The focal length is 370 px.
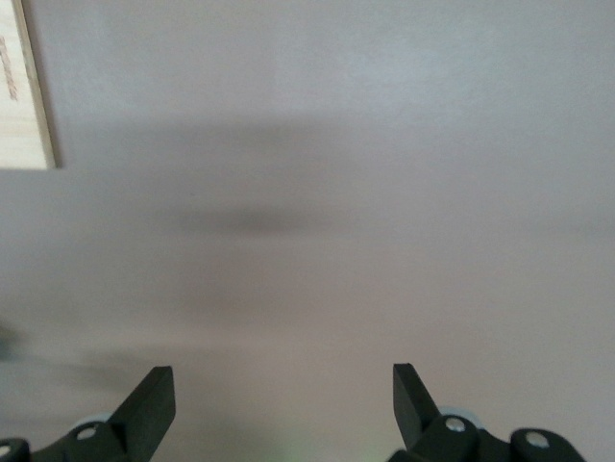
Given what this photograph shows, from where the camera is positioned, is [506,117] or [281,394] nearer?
[506,117]

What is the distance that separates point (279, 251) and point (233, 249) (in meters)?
0.07

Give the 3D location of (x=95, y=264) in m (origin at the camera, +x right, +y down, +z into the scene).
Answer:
(-0.316, 0.047, 0.545)

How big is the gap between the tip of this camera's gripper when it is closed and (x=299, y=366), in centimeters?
44.1

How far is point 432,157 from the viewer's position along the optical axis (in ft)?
1.50

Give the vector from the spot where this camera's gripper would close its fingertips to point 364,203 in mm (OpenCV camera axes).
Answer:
(82, -97, 320)

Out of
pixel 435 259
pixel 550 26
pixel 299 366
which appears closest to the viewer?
pixel 550 26

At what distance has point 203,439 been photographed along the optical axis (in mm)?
648

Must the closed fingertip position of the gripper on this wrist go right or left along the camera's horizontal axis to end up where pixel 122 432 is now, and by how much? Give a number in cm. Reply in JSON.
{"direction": "left", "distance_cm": 4.6}

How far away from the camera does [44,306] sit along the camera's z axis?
0.58 m

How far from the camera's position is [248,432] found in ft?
2.08

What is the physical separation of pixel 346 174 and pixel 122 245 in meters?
0.33

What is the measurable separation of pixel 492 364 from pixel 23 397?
2.565 feet

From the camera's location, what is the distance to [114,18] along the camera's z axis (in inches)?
17.01

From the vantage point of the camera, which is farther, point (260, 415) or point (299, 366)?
point (260, 415)

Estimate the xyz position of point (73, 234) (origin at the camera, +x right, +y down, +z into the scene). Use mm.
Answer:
(-340, 3, 531)

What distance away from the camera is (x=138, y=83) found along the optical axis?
1.492ft

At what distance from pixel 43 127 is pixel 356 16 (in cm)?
41.1

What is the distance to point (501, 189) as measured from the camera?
18.25 inches

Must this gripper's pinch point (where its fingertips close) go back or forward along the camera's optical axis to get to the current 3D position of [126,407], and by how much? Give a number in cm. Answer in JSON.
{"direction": "back", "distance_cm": 4.7}

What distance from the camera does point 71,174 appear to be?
50.1 cm

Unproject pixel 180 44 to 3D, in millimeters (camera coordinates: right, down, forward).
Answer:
(-153, -222, 436)

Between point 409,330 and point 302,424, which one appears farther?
point 302,424

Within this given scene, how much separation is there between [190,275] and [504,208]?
437mm

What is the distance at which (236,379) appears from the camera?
1.961 feet

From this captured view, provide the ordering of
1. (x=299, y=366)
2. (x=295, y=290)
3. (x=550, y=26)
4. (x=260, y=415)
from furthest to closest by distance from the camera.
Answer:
(x=260, y=415)
(x=299, y=366)
(x=295, y=290)
(x=550, y=26)

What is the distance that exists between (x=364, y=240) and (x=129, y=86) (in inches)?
14.01
